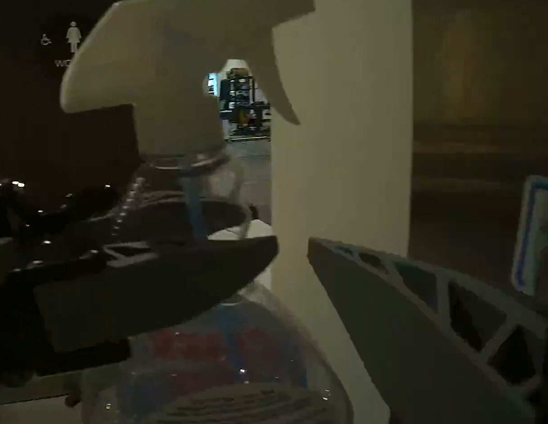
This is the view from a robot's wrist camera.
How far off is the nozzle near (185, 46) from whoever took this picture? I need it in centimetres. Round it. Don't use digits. fourteen centimetres
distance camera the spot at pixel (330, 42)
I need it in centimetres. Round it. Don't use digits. forty-three centimetres
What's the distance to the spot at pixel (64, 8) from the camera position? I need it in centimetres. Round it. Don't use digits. one hundred forty-nine centimetres
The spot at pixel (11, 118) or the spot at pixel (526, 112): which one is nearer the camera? the spot at pixel (526, 112)
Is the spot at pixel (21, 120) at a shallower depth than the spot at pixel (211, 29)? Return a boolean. false
